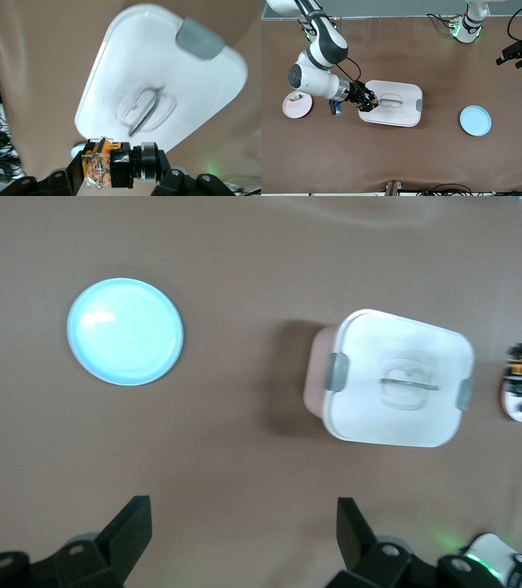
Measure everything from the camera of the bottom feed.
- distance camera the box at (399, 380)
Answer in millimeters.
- ~592 millimeters
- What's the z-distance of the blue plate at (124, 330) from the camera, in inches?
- ~22.2 inches
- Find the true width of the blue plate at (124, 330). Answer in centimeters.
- ~19.0 centimeters
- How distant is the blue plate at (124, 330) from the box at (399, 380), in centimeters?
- ~51.2 centimeters
